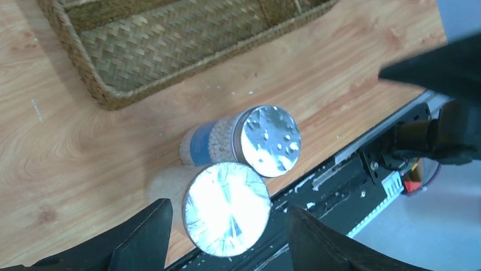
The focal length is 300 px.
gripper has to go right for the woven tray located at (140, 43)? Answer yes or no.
No
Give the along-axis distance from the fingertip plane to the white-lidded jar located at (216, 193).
3.9 cm
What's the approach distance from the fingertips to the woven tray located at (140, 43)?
23.7 cm
